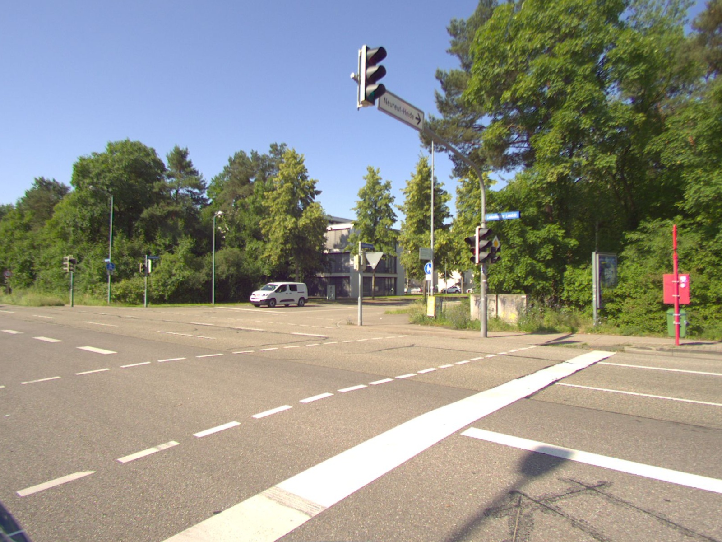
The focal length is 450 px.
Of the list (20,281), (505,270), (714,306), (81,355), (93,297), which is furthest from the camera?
(20,281)

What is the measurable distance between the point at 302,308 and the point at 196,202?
2111 cm

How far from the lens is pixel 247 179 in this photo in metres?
50.2

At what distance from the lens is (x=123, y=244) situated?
38143 millimetres

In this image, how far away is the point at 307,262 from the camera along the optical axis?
40.8 metres

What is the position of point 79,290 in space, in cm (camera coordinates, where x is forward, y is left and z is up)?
(3736, 2419, -160)

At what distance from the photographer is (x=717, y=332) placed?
1419 cm

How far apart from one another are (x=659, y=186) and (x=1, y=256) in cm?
6747

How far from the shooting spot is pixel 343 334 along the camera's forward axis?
14699mm

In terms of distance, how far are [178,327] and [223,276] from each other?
22910 mm

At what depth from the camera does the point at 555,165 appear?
738 inches

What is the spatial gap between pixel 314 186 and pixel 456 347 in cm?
2835

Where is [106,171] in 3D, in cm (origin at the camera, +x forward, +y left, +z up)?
(4074, 2378, 902)

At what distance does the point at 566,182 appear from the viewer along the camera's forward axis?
69.2 ft

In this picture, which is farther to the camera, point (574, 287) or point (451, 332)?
point (574, 287)

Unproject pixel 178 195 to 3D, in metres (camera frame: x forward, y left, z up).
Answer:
(46.38, 19.30, 7.74)

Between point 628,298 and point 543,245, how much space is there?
3.74m

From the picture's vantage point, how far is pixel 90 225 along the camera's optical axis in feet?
133

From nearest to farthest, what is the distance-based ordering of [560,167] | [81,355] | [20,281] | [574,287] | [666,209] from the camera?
[81,355], [560,167], [574,287], [666,209], [20,281]

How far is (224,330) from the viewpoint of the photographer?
15.6 metres

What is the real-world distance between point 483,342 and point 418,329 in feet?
17.9

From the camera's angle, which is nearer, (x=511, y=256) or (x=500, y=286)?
(x=511, y=256)
